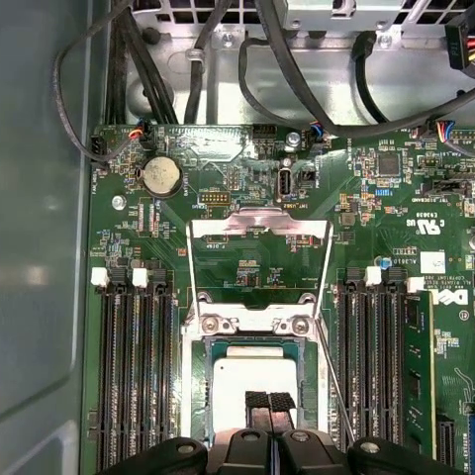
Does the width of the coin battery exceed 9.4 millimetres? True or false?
true

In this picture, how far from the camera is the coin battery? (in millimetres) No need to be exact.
208

